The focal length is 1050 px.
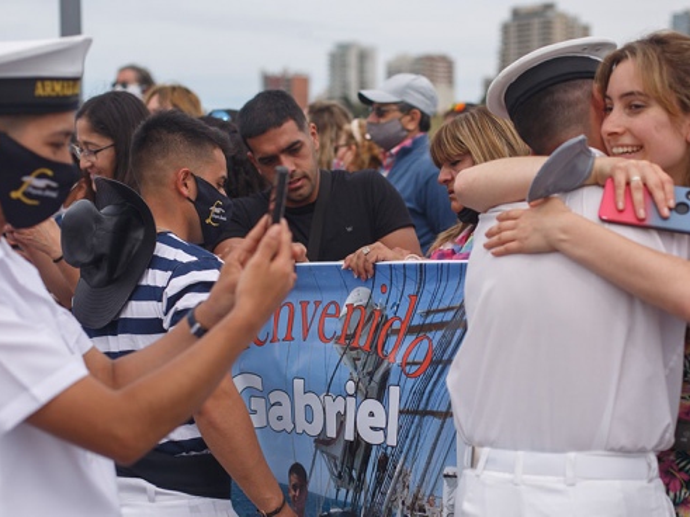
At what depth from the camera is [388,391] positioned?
3.85m

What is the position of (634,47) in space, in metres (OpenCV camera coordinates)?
(0.76, -0.56, 2.76)

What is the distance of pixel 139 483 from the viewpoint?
350 cm

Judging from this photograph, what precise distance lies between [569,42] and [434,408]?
1.41 meters

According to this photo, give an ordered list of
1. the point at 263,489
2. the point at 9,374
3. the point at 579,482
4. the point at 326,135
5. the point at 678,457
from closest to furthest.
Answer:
the point at 9,374, the point at 579,482, the point at 678,457, the point at 263,489, the point at 326,135

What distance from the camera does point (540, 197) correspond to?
98.4 inches

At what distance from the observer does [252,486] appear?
3455 millimetres

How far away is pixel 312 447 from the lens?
13.3 feet

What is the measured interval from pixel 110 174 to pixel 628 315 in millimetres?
3159

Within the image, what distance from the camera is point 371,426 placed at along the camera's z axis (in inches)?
153

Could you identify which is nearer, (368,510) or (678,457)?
(678,457)

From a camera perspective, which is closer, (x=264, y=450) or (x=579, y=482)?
(x=579, y=482)

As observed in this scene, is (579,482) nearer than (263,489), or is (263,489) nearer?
(579,482)

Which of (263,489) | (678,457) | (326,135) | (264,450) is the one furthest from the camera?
(326,135)

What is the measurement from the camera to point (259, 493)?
347cm

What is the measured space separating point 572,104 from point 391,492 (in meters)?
1.66

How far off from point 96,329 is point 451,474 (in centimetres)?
132

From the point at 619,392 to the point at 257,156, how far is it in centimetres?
326

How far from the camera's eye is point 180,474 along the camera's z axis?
351 centimetres

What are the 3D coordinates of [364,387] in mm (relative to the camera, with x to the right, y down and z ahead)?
(73, 477, 3908)

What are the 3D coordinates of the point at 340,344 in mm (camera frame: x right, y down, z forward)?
(-16, 328, 3995)

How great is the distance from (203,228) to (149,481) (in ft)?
3.11

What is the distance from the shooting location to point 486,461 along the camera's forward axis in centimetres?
257
